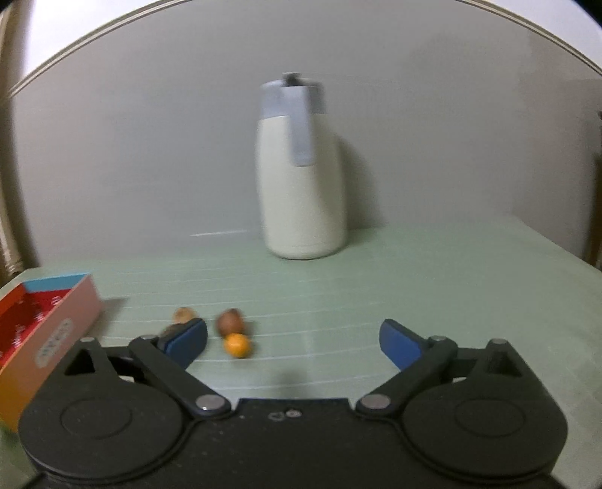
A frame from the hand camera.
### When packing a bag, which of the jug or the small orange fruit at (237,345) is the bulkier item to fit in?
The jug.

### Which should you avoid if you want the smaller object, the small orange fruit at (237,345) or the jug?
The jug.

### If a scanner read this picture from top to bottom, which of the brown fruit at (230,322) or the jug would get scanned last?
The brown fruit.

